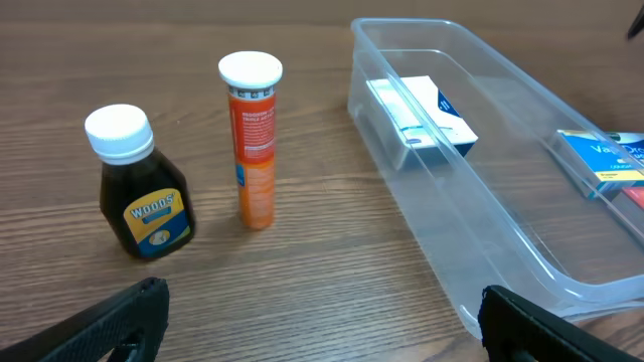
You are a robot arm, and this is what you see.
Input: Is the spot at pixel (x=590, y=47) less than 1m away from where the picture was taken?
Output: yes
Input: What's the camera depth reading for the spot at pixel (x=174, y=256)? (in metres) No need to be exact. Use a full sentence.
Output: In this image, the depth of the spot at pixel (x=174, y=256) is roughly 0.24m.
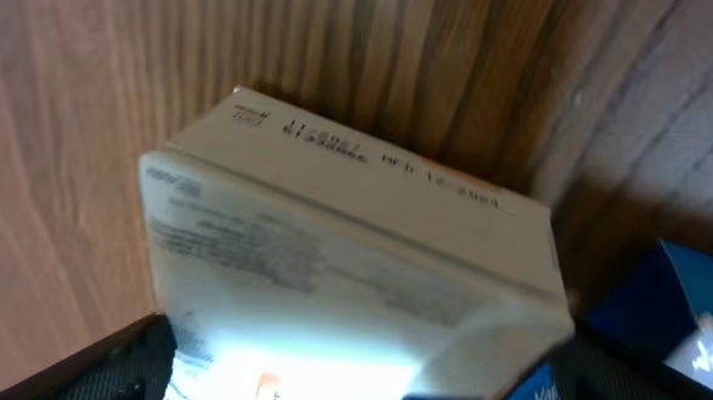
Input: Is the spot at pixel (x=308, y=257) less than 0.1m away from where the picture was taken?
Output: yes
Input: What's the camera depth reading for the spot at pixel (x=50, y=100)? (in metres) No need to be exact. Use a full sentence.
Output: In this image, the depth of the spot at pixel (x=50, y=100) is roughly 0.12m.
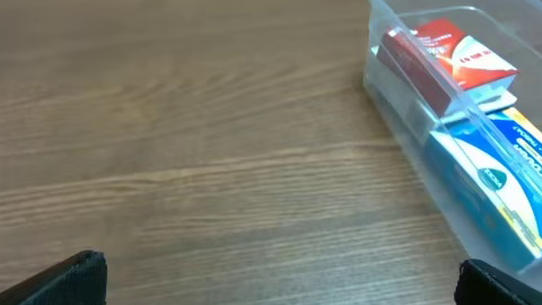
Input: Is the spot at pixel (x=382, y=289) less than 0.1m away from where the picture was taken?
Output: no
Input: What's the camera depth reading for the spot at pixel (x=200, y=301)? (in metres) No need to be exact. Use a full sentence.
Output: In this image, the depth of the spot at pixel (x=200, y=301) is roughly 0.24m.
